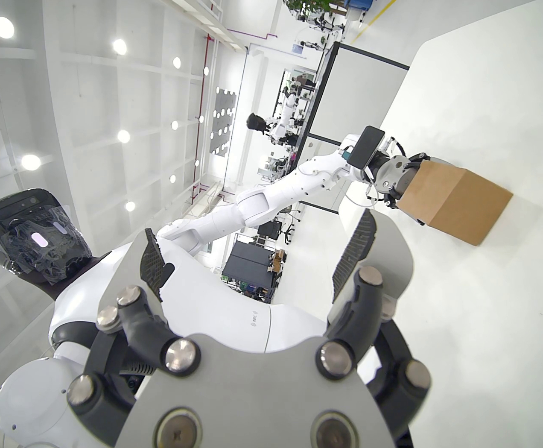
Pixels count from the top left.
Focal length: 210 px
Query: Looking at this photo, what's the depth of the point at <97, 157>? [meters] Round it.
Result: Roughly 3.40 meters from the viewpoint.
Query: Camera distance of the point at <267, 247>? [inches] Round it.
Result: 216 inches.
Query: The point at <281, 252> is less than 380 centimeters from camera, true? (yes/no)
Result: no
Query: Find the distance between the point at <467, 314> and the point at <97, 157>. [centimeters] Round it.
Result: They're about 483 centimeters apart.
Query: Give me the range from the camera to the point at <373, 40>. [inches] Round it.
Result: Around 122 inches.
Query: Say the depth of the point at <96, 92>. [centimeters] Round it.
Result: The depth is 301 centimeters.
